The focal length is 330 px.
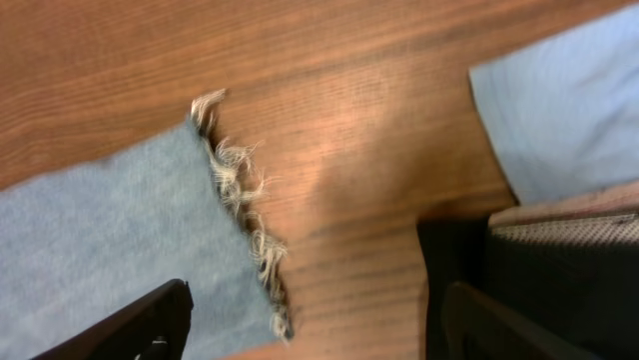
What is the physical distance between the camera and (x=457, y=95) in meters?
0.166

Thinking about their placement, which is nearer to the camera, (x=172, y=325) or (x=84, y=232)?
(x=172, y=325)

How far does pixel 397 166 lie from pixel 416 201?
0.022 m

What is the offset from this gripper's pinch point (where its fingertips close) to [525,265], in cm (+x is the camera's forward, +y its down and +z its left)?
(3.9, 0.1, -8.8)

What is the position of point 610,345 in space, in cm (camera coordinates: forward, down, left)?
(13.0, 6.7, -11.8)

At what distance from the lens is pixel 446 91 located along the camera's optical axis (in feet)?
0.548

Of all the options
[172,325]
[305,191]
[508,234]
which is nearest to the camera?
[172,325]

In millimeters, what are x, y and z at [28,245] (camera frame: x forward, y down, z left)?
(238, 50, 214)

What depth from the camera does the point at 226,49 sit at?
0.189 metres

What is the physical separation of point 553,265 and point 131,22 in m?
0.259

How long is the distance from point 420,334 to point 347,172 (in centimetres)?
10.2

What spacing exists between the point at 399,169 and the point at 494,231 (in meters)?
0.055

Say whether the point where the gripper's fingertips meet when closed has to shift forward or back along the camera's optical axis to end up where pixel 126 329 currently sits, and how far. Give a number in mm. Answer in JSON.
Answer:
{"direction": "back", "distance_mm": 30}

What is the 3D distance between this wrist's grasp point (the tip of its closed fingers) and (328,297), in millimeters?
106

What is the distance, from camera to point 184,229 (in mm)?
209

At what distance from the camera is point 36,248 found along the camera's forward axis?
9.34 inches

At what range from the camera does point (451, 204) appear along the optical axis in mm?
173

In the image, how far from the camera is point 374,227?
18.3 cm

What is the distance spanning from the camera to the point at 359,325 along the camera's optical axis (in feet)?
0.629

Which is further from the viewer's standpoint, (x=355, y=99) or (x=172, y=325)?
(x=355, y=99)

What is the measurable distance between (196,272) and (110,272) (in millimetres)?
68

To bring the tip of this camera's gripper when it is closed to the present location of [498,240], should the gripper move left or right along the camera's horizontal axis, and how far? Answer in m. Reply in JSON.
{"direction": "right", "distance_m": 0.080}

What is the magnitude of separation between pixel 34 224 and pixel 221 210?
15.1 centimetres

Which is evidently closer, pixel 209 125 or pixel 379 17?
pixel 379 17

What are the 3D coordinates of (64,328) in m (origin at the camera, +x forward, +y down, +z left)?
(0.241, 0.113, 0.189)

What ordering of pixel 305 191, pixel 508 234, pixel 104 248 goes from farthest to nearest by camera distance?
pixel 104 248 → pixel 305 191 → pixel 508 234

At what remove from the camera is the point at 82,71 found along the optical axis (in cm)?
21.1
